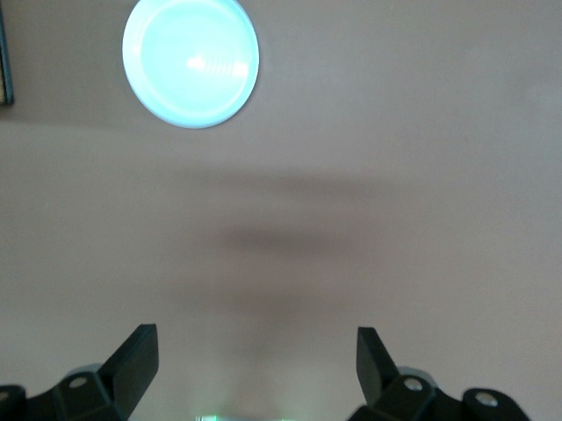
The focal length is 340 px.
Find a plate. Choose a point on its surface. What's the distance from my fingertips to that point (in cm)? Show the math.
Where the fingertips would meet: at (260, 335), depth ≈ 16.4 cm
Plate: at (191, 53), depth ≈ 47.7 cm
Ahead = object depth − fingertip depth = 47.7 − 16.4 = 31.3 cm
Right of the fingertips ≈ -11.8 cm
Down from the fingertips ≈ -28.4 cm
Straight-line distance = √(ahead² + right² + down²) = √(31.3² + (-11.8)² + (-28.4)²) = 43.9 cm
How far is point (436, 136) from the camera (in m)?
0.51
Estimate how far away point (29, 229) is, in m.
0.54
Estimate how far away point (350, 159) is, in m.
0.52
